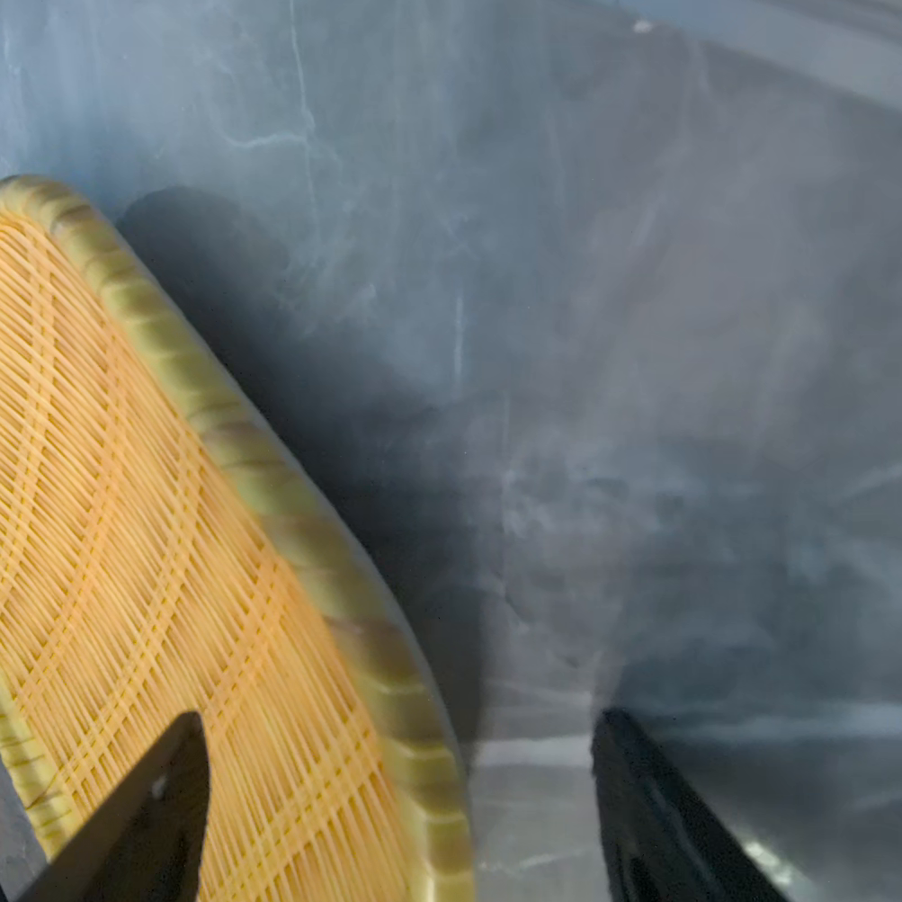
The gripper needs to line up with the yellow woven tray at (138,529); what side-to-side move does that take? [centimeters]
7 centimeters left
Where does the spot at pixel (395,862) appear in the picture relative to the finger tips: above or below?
below
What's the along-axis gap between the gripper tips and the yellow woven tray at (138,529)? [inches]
around 3 inches
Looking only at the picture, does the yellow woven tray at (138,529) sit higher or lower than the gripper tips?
higher
